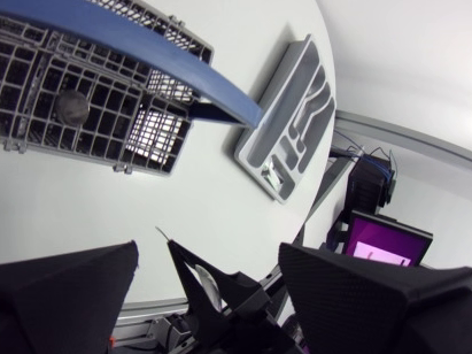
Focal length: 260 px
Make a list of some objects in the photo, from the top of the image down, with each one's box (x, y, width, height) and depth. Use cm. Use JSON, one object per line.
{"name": "gray plastic cutlery tray", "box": [235, 36, 100, 167], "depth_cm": 54.8}
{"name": "computer monitor", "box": [342, 210, 91, 57], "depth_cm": 106.0}

